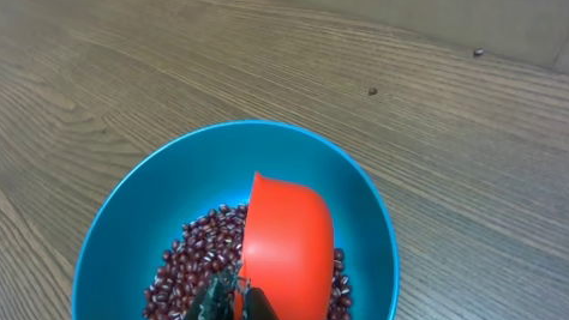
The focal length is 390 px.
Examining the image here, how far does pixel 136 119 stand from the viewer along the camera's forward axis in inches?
15.87

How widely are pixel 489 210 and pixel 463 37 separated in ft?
0.555

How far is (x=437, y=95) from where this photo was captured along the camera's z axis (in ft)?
1.158

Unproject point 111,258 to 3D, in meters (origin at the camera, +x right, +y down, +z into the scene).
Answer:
(-0.103, 0.058, 0.220)

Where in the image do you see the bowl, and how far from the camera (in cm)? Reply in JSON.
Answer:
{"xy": [120, 254], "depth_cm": 22.7}

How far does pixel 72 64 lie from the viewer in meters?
0.481

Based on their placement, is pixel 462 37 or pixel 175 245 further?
pixel 462 37

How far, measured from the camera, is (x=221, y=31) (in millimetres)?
458

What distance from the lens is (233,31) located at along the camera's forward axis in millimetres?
455

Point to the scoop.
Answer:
[288, 248]

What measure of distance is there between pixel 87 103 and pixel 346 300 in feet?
1.208

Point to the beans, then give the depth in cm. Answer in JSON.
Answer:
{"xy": [193, 276], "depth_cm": 23.7}

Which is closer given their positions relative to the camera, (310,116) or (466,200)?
(466,200)

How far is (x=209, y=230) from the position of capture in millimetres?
263

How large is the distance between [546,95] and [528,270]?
15.0cm

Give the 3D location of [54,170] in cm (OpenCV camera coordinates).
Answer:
(-24.0, 1.1, 38.3)

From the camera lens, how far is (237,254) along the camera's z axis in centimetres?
24.2

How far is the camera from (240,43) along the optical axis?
0.440 meters

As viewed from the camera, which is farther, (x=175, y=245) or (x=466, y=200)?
(x=466, y=200)

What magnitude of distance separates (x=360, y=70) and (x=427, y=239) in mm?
176
